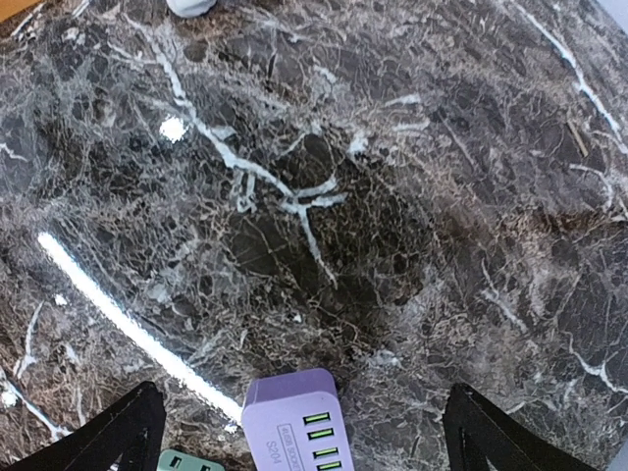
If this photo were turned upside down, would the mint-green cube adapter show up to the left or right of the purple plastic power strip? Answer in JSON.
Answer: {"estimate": "right"}
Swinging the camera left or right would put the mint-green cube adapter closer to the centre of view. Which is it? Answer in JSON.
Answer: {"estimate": "left"}
